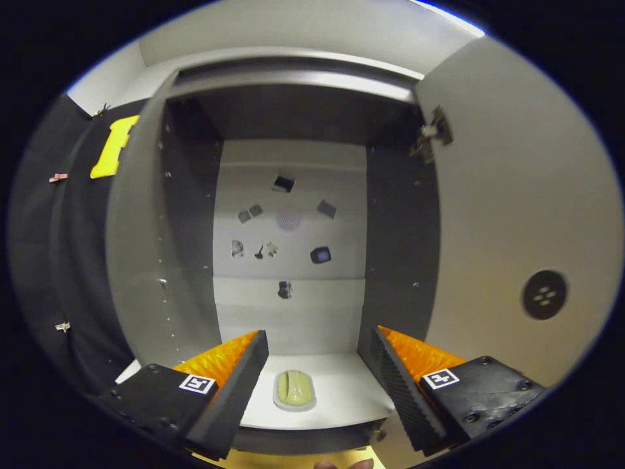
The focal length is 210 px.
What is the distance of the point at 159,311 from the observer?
0.205 meters

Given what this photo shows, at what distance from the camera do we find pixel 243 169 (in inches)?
17.92

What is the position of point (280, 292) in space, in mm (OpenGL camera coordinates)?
(-70, -144, -442)

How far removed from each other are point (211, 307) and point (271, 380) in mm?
222

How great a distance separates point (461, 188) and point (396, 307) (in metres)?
0.234

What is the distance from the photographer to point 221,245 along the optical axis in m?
0.435

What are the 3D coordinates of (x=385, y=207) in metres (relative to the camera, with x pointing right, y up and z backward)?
(0.136, 0.059, -0.382)

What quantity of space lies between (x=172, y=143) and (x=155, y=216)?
0.120 m

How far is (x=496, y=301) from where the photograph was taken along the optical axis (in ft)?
0.396

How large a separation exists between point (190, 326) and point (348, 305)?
0.337 metres

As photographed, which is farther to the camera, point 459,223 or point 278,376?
point 278,376

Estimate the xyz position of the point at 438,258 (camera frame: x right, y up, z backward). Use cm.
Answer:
(14.5, -3.0, -21.5)

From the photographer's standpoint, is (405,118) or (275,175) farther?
(275,175)

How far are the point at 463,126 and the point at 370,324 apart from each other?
1.433 ft

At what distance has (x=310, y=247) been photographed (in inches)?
18.15

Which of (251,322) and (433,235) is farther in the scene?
(251,322)

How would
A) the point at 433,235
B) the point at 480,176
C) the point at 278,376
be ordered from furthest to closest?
1. the point at 278,376
2. the point at 433,235
3. the point at 480,176

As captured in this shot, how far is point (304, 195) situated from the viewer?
47.3 centimetres

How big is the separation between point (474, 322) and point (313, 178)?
441 mm

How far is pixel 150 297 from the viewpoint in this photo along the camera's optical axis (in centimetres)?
19.1

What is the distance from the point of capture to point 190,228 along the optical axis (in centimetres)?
32.5

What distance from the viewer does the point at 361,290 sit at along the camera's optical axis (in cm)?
46.1

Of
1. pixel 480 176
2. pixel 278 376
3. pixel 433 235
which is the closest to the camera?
pixel 480 176
